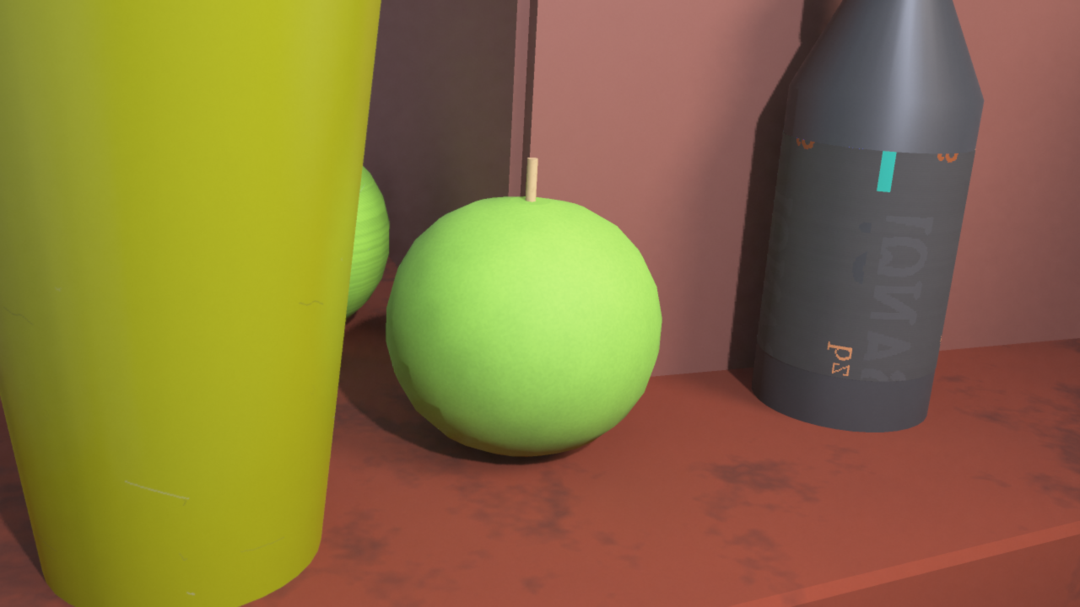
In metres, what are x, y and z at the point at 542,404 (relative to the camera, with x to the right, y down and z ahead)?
(0.000, 0.022, 0.222)

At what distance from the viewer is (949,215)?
264mm

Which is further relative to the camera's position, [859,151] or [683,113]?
[683,113]

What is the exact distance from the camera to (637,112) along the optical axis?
0.281 meters

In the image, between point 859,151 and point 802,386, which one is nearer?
point 859,151

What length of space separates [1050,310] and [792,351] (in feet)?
0.458

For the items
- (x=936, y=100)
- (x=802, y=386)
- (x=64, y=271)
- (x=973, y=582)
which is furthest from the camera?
(x=802, y=386)

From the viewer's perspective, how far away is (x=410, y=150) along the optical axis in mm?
383

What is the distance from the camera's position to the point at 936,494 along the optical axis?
0.799ft

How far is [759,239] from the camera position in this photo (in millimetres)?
308

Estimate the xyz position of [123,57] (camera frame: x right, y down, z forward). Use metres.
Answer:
(-0.058, -0.034, 0.141)

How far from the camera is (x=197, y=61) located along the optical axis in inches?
5.70

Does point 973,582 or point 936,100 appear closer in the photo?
point 973,582

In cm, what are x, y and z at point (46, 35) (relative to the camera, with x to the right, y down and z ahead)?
(-6.8, -3.7, 14.0)

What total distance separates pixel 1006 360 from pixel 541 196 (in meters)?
0.177

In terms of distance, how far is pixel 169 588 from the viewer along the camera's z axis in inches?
6.97

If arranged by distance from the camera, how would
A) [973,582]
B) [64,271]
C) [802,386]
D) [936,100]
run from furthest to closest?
[802,386] > [936,100] > [973,582] > [64,271]

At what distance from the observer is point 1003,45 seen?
1.049 feet

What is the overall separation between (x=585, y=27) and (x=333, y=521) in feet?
0.468

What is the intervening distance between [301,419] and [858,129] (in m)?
0.158

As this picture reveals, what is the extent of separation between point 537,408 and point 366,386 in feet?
0.269

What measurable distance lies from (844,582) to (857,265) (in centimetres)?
9.2

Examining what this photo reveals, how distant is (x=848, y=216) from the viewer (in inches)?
10.32
